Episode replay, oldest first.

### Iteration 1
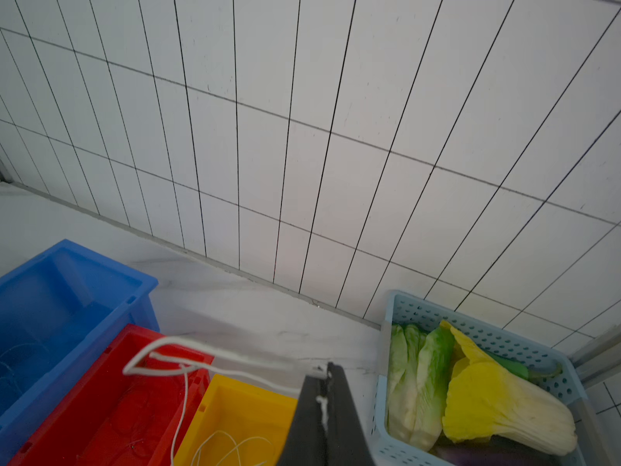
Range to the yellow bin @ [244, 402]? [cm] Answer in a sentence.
I'd estimate 31.6cm.

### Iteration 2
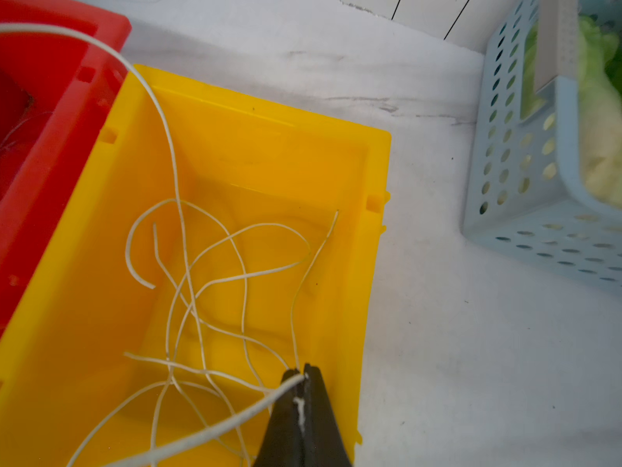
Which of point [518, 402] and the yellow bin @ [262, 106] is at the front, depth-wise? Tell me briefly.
Closer: the yellow bin @ [262, 106]
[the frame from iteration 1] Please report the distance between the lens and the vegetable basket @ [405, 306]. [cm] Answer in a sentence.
I'd say 43.4cm.

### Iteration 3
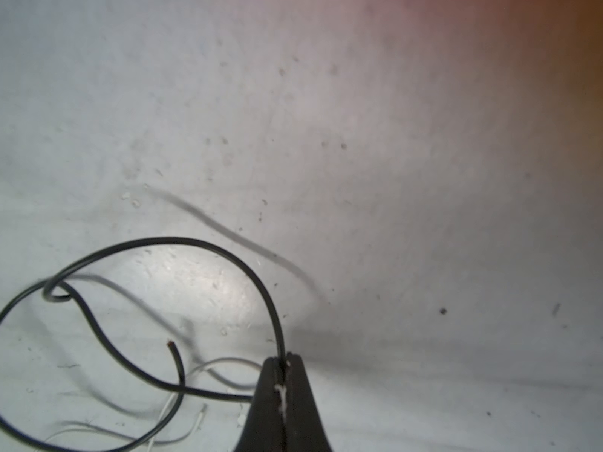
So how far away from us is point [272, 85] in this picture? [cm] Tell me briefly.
Approximately 8.7cm.
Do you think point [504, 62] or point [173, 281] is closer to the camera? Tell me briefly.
Should be point [504, 62].
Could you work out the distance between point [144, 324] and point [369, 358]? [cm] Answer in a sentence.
It's about 9.8cm.
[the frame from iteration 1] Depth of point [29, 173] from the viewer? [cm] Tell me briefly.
Estimated at 61.7cm.
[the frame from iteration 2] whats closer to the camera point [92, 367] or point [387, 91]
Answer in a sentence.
Pretty sure it's point [92, 367].

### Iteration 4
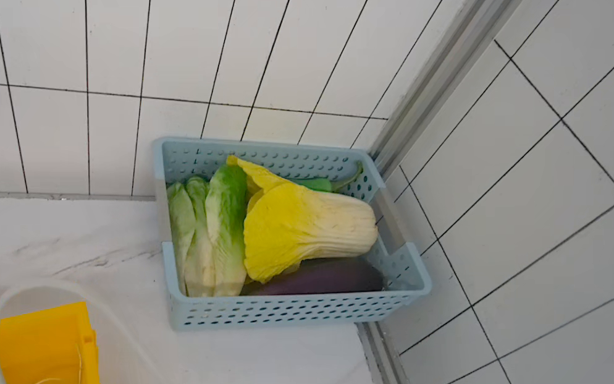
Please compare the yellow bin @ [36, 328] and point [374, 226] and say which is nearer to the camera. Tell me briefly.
The yellow bin @ [36, 328], by the look of it.
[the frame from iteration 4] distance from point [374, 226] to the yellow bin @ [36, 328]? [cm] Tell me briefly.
Estimated: 39.8cm.
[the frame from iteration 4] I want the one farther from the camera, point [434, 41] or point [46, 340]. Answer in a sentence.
The more distant is point [434, 41].
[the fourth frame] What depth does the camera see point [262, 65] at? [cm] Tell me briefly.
45.8cm from the camera.
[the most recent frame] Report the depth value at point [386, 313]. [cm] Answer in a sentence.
It's about 52.5cm away.
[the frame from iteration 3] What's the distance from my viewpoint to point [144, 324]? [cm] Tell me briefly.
Depth: 10.8cm.
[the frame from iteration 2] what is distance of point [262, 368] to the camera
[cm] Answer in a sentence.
It's about 15.8cm away.
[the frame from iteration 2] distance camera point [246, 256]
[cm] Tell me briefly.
Maybe 17.2cm.
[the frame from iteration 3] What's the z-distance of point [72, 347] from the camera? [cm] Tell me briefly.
Estimated at 11.3cm.
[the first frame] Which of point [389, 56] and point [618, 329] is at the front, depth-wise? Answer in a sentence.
Point [389, 56] is the nearer one.
